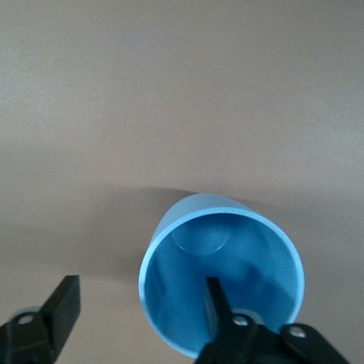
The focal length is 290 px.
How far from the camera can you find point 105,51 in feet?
0.730

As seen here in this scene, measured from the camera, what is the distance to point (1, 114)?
0.738ft

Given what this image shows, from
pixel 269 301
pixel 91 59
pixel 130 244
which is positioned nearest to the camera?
pixel 269 301

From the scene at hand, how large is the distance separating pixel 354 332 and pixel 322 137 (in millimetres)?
173

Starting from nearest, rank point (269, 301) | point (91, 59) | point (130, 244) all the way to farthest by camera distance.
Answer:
point (269, 301) < point (91, 59) < point (130, 244)

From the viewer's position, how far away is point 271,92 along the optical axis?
0.761ft

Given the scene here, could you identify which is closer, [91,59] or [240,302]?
[240,302]

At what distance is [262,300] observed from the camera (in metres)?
0.169

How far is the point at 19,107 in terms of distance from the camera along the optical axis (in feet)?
0.738

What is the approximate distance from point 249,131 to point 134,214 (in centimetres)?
11.4

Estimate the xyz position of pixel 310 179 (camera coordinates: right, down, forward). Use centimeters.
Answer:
(10.3, -0.1, 24.3)

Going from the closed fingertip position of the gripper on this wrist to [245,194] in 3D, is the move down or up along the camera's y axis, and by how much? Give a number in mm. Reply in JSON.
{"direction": "up", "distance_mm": 51}

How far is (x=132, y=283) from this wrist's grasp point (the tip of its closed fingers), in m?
0.092

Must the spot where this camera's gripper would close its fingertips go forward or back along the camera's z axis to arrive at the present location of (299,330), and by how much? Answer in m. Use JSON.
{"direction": "back", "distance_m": 0.058}

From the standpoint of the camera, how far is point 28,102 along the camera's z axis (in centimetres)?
22.5

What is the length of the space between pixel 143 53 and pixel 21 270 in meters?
0.207

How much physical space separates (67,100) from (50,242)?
11.8 centimetres

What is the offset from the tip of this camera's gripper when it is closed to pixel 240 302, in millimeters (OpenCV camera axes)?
(57, 14, 20)

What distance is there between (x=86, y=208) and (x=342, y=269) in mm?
220

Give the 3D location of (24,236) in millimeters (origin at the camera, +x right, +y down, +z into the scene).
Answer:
(-133, 46, 239)

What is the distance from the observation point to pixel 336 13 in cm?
22.7

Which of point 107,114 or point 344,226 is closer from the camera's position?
point 107,114

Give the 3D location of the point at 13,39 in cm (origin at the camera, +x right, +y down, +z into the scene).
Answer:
(-13.1, -11.0, 21.8)

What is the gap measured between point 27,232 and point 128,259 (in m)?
0.089

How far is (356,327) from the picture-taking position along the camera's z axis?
262 mm

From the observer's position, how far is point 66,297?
132 mm

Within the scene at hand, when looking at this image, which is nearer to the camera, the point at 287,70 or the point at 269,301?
the point at 269,301
